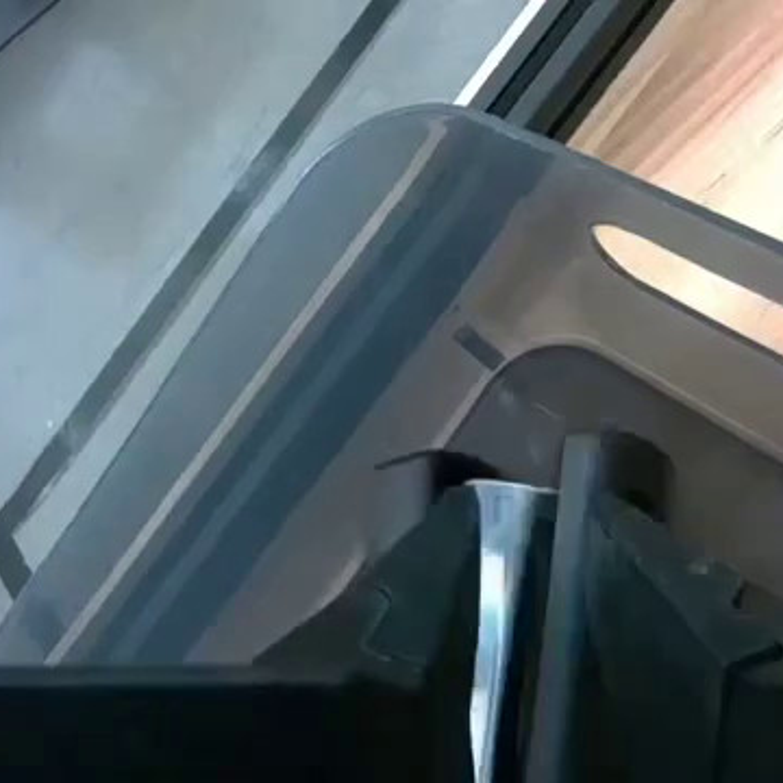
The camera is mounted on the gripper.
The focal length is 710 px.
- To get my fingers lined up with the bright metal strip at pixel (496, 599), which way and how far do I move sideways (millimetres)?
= left: 6
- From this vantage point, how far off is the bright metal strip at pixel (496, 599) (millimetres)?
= 92
